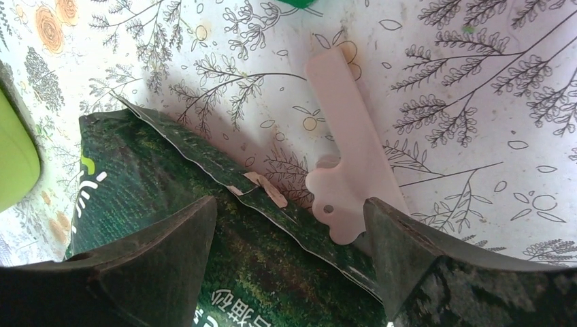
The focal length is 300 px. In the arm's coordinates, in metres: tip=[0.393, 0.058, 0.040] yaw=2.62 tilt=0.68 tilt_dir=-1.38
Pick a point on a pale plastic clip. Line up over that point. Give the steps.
Pale plastic clip: at (347, 170)
Where the gripper would land: (307, 186)
Offset right in the picture ≈ 0.020 m
Offset up in the picture ≈ 0.011 m
Picture right, in the arm's axes = (cos(yaw), sin(yaw)) = (cos(2.62), sin(2.62)) = (-0.867, 0.498)
Picture up, in the arm's axes = (-sin(yaw), cos(yaw)) = (-0.498, -0.867)
Move = offset right × picture right + offset up × picture up = 0.020 × (-0.867, 0.498) + 0.011 × (-0.498, -0.867) = (-0.023, 0.000) m
New position = tip + move = (0.393, 0.058) + (-0.023, 0.000) = (0.370, 0.058) m
Length of the move = √((-0.023)² + 0.000²) = 0.023 m
Already lined up (within 0.02 m)? 0.023 ≥ 0.02, so no
